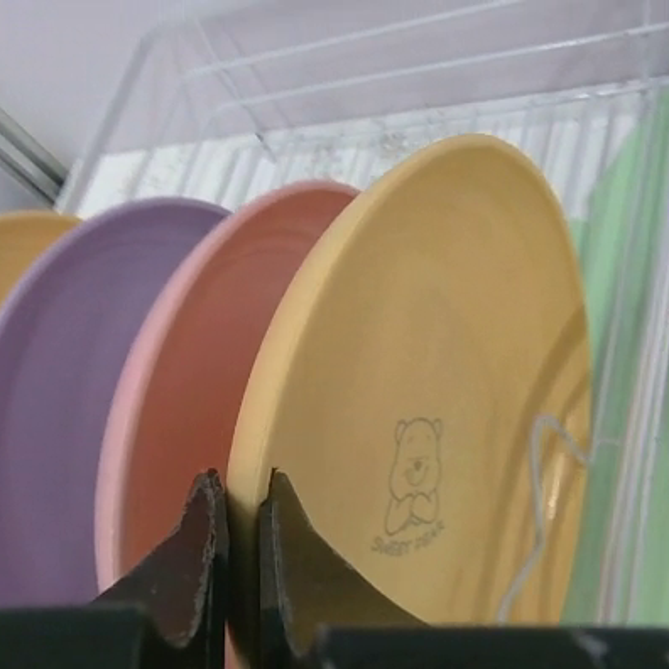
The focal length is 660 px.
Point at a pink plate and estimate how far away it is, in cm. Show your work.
Location: (190, 362)
Opposite edges: (98, 578), (281, 190)
Size in pixels = sqrt((281 - 98)^2 + (578 - 190)^2) = 429 px
True size ≈ 11.4 cm
Distance from the camera = focal length * true size / size in pixels = 660 * 11.4 / 429 = 17.5 cm
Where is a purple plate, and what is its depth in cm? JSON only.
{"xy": [63, 333], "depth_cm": 21.8}
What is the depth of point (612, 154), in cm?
34.5
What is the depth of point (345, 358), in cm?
15.7
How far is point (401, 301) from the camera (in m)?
0.169
